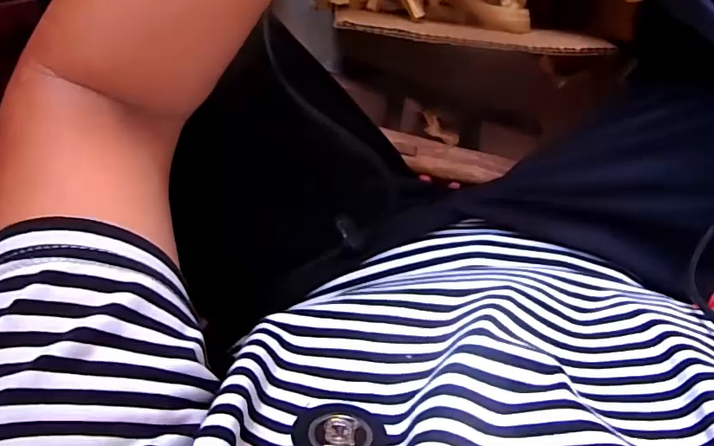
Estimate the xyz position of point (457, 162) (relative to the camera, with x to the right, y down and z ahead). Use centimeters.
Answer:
(8.9, -5.3, 46.1)

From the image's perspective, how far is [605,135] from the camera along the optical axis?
37.3 centimetres

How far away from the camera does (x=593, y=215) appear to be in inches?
13.11

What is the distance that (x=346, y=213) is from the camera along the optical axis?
0.345m

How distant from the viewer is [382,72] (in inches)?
26.98

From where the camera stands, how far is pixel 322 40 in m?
0.674

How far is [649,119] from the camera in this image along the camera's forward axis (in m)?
0.351

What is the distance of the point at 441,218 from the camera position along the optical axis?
34.5 cm

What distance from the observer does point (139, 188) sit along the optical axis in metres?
0.216

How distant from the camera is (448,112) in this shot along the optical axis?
0.701 metres
